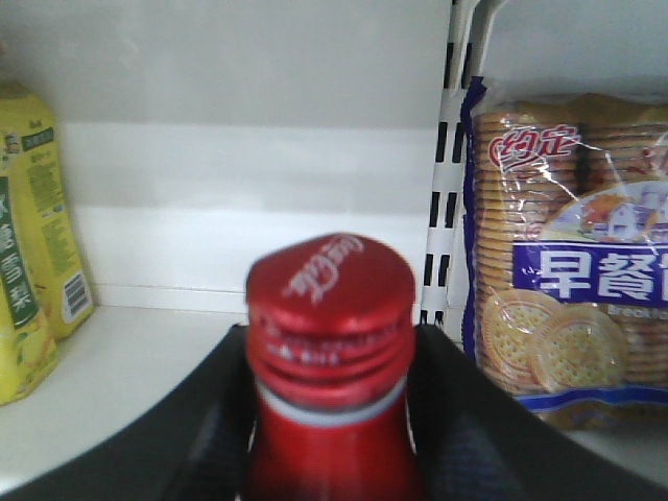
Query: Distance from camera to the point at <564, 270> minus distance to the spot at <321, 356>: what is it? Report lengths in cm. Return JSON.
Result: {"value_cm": 19.6}
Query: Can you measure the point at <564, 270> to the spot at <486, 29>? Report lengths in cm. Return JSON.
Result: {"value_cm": 13.3}
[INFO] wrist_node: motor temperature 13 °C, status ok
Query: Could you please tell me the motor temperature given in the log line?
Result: 13 °C
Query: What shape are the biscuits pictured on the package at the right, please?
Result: Round, like discs.
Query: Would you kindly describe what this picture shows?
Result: A blurry red bottle top with white lettering is close to the camera between dark gripper fingers, with a white shelf behind it holding a yellow package on the left and a bag of round biscuits on the right.
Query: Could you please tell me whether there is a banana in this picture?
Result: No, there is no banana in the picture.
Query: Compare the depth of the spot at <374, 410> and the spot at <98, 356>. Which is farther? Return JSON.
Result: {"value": "spot at <98, 356>"}
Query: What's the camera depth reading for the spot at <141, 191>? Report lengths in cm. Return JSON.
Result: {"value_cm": 38.0}
